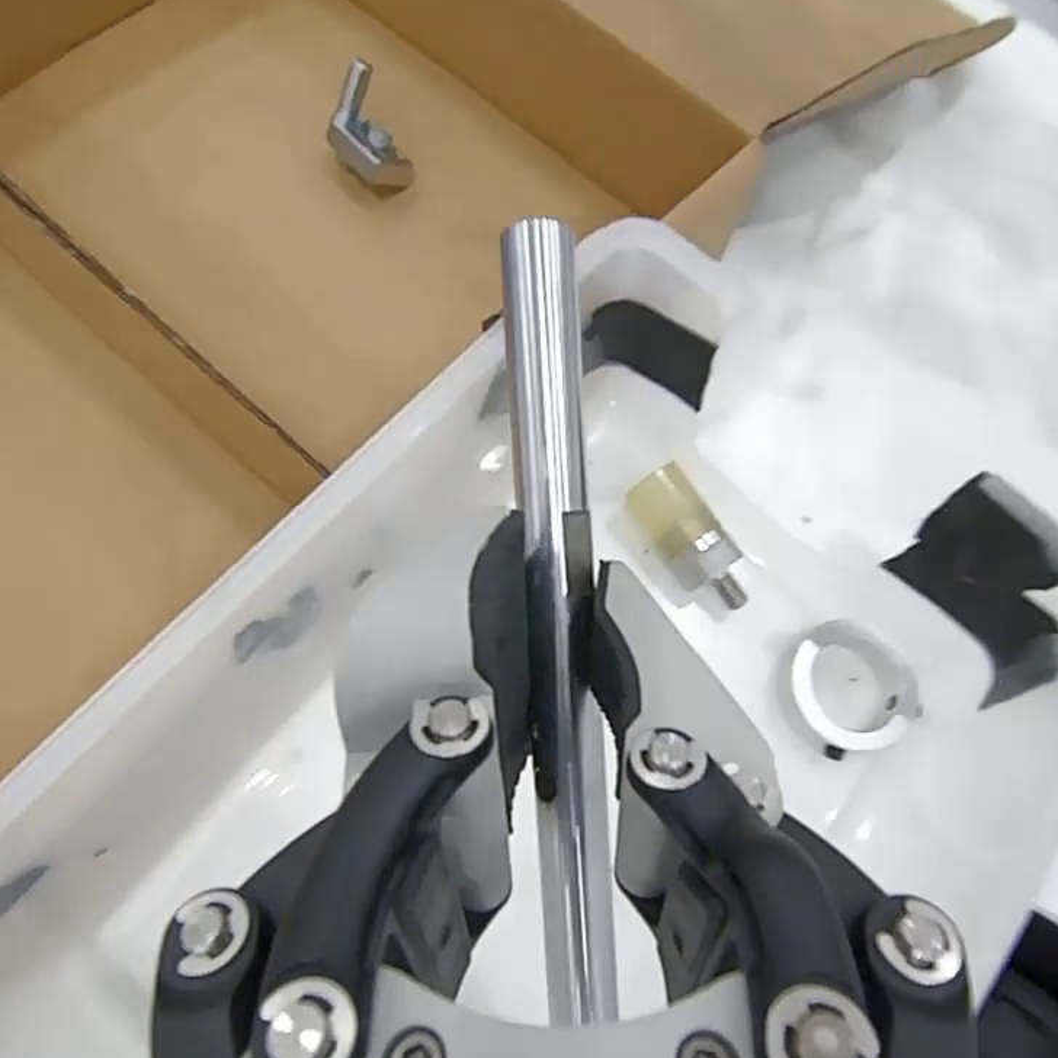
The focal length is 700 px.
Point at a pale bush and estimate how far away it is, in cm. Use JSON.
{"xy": [688, 529], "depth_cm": 26.0}
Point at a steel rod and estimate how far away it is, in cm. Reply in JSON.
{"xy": [545, 406], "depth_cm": 12.4}
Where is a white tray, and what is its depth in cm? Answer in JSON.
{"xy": [90, 725], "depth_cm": 15.5}
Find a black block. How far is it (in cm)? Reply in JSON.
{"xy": [994, 612], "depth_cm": 22.2}
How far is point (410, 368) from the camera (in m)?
0.296
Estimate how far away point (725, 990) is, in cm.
6.5
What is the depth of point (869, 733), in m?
0.260
